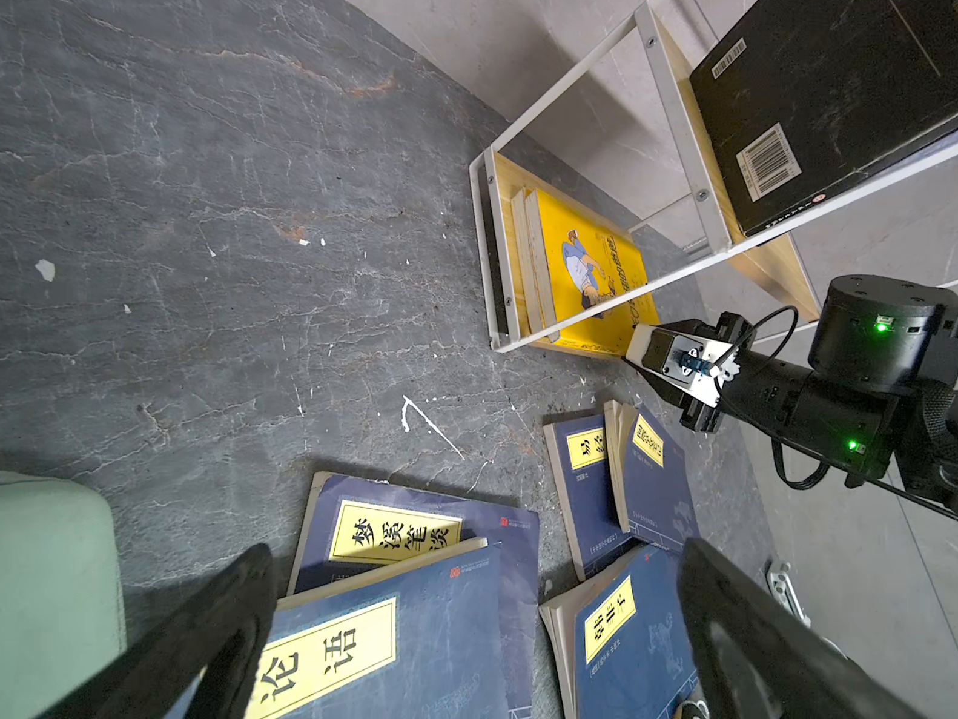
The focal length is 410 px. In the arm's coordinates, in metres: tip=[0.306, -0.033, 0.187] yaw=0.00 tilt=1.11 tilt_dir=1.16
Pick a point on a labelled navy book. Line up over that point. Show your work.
Labelled navy book: pixel (647, 457)
Spot straight below the gripper: (265, 574)
Offset right in the picture ≈ 0.372 m
Offset up in the picture ≈ 0.105 m
Picture right, in the arm's axes = (cos(yaw), sin(yaw)) = (cos(0.00), sin(0.00)) = (1.000, 0.000)
Picture up, in the arm's axes = (-sin(yaw), cos(yaw)) = (0.000, 1.000)
Move = offset right × picture right + offset up × picture up = 0.372 × (1.000, 0.000) + 0.105 × (0.000, 1.000) = (0.372, 0.105) m
Target = tip + move = (0.306, -0.033) + (0.372, 0.105) = (0.678, 0.072) m
Length of the move = √(0.372² + 0.105²) = 0.387 m
Lined up before moving (within 0.02 m)? 0.387 ≥ 0.02, so no
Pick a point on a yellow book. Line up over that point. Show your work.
Yellow book: pixel (594, 271)
Spot straight below the gripper: (265, 574)
Offset right in the picture ≈ 0.248 m
Offset up in the picture ≈ 0.261 m
Picture right, in the arm's axes = (cos(yaw), sin(yaw)) = (cos(0.00), sin(0.00)) = (1.000, 0.000)
Picture up, in the arm's axes = (-sin(yaw), cos(yaw)) = (0.000, 1.000)
Move = offset right × picture right + offset up × picture up = 0.248 × (1.000, 0.000) + 0.261 × (0.000, 1.000) = (0.248, 0.261) m
Target = tip + move = (0.306, -0.033) + (0.248, 0.261) = (0.554, 0.228) m
Length of the move = √(0.248² + 0.261²) = 0.360 m
Lined up before moving (within 0.02 m)? 0.360 ≥ 0.02, so no
